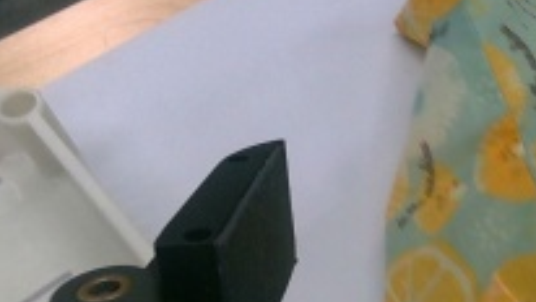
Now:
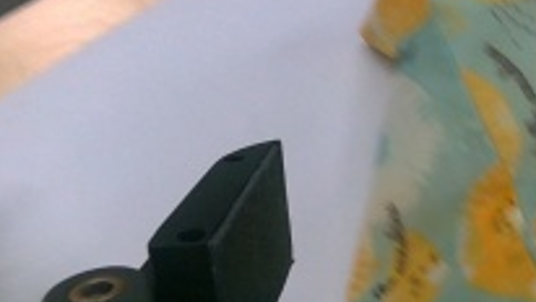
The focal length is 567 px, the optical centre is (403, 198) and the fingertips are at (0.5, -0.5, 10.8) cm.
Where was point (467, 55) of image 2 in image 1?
[487, 32]
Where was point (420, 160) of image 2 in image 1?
[448, 109]
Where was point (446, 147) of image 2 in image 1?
[468, 99]
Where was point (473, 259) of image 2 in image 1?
[485, 179]
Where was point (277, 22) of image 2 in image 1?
[322, 12]
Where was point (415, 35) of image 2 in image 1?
[447, 15]
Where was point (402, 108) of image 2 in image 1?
[436, 70]
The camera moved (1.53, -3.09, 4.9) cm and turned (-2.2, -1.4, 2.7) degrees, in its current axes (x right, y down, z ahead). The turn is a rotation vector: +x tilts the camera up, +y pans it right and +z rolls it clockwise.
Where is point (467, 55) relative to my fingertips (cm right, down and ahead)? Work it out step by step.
In image 1: (487, 32)
Lens distortion: small
With the camera's turn undone = (487, 32) rotated by (2.2, 1.4, -2.7) degrees = (494, 3)
Disparity in y = 3 - 55 = -52 px
Pixels from centre = 3 - 198 = -195 px
Depth = (focal length * move down - pixels from centre * move ahead) / disparity = (567 * (-3.09) - (-195) * 4.9) / (-52) = (-1752.03 - (-955.5)) / (-52) = -796.53 / (-52) = 15.3 cm
Right of the camera = (x - centre x) * depth / focal length = (467 - 403) * 15.3 / 567 = 1.7 cm
Down from the camera = (y - centre y) * depth / focal length = (55 - 198) * 15.3 / 567 = -3.9 cm
From the fingertips = (right, down, depth) - fingertips = (1.7, -3.9, 15.3) - (0.5, -0.5, 10.8) = (1.2, -3.4, 4.5) cm
Is that point where the fingertips would close? no
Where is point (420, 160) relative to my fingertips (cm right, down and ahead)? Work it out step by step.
In image 1: (448, 109)
Lens distortion: small
With the camera's turn undone = (448, 109) rotated by (2.2, 1.4, -2.7) degrees = (458, 84)
Disparity in y = 84 - 160 = -76 px
Pixels from centre = 84 - 198 = -114 px
Depth = (focal length * move down - pixels from centre * move ahead) / disparity = (567 * (-3.09) - (-114) * 4.9) / (-76) = (-1752.03 - (-558.6)) / (-76) = -1193.43 / (-76) = 15.7 cm
Right of the camera = (x - centre x) * depth / focal length = (420 - 403) * 15.7 / 567 = 0.5 cm
Down from the camera = (y - centre y) * depth / focal length = (160 - 198) * 15.7 / 567 = -1.1 cm
From the fingertips = (right, down, depth) - fingertips = (0.5, -1.1, 15.7) - (0.5, -0.5, 10.8) = (0.0, -0.6, 4.9) cm
Is that point where the fingertips would close? no
